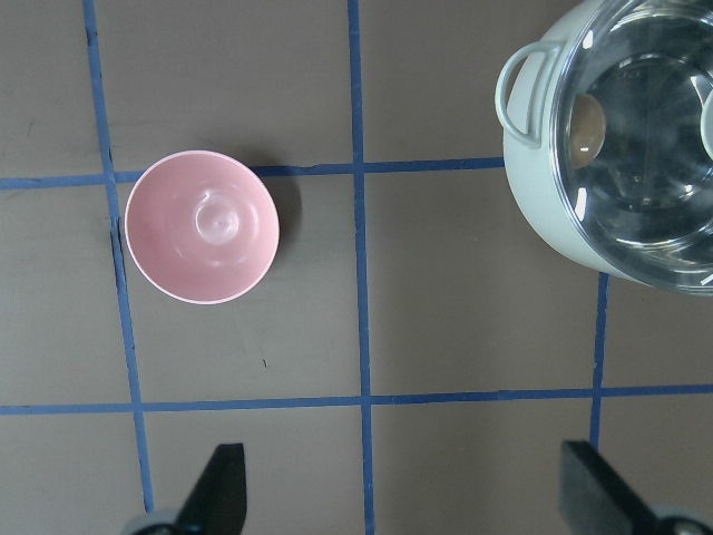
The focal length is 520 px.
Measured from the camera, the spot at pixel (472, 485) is 0.554 m away.
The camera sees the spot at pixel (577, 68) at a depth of 0.357 m.
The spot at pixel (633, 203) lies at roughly 0.463 m from the camera.
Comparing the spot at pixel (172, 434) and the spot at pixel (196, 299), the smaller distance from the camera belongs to the spot at pixel (196, 299).
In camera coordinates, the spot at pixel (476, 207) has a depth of 0.498 m.
